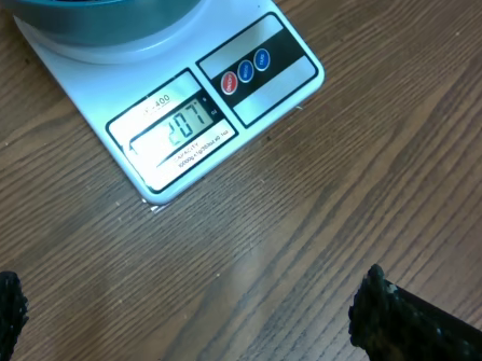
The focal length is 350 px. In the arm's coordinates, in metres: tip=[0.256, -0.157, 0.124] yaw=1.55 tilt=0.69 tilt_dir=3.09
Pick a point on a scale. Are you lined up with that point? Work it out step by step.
Scale: pixel (177, 93)
Spot straight below the gripper: (189, 270)
Error right in the image ≈ -0.009 m
Error up in the image ≈ 0.112 m
Image right, in the arm's axes = (cos(yaw), sin(yaw)) = (cos(1.55), sin(1.55)) = (0.021, 1.000)
Image up, in the arm's axes = (-sin(yaw), cos(yaw)) = (-1.000, 0.021)
Move = error right * image right + error up * image up = -0.009 * (0.021, 1.000) + 0.112 * (-1.000, 0.021) = (-0.112, -0.007) m
Goal = tip + move = (0.256, -0.157) + (-0.112, -0.007) = (0.144, -0.164) m
Distance to move = sqrt((-0.112)^2 + (-0.007)^2) = 0.112 m
Lined up (within 0.02 m)? 0.112 >= 0.02, so no
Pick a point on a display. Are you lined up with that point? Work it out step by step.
Display: pixel (181, 125)
Spot straight below the gripper: (189, 270)
Error right in the image ≈ -0.006 m
Error up in the image ≈ 0.091 m
Image right, in the arm's axes = (cos(yaw), sin(yaw)) = (cos(1.55), sin(1.55)) = (0.021, 1.000)
Image up, in the arm's axes = (-sin(yaw), cos(yaw)) = (-1.000, 0.021)
Move = error right * image right + error up * image up = -0.006 * (0.021, 1.000) + 0.091 * (-1.000, 0.021) = (-0.091, -0.004) m
Goal = tip + move = (0.256, -0.157) + (-0.091, -0.004) = (0.165, -0.161) m
Distance to move = sqrt((-0.091)^2 + (-0.004)^2) = 0.091 m
Lined up (within 0.02 m)? 0.091 >= 0.02, so no
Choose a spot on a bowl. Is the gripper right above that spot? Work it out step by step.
Bowl: pixel (112, 22)
Spot straight below the gripper: (189, 270)
Error right in the image ≈ -0.039 m
Error up in the image ≈ 0.119 m
Image right, in the arm's axes = (cos(yaw), sin(yaw)) = (cos(1.55), sin(1.55)) = (0.021, 1.000)
Image up, in the arm's axes = (-sin(yaw), cos(yaw)) = (-1.000, 0.021)
Move = error right * image right + error up * image up = -0.039 * (0.021, 1.000) + 0.119 * (-1.000, 0.021) = (-0.120, -0.037) m
Goal = tip + move = (0.256, -0.157) + (-0.120, -0.037) = (0.136, -0.194) m
Distance to move = sqrt((-0.120)^2 + (-0.037)^2) = 0.126 m
Lined up (within 0.02 m)? 0.126 >= 0.02, so no
